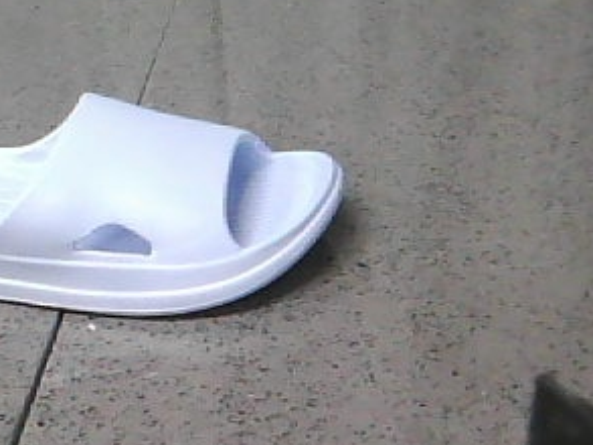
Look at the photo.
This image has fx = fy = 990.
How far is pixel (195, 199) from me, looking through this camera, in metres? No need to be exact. Approximately 0.41 m.
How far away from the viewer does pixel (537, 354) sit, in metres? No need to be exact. Approximately 0.38 m.
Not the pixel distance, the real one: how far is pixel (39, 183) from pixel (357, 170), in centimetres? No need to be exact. Approximately 17 cm.
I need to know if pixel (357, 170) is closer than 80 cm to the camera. Yes.
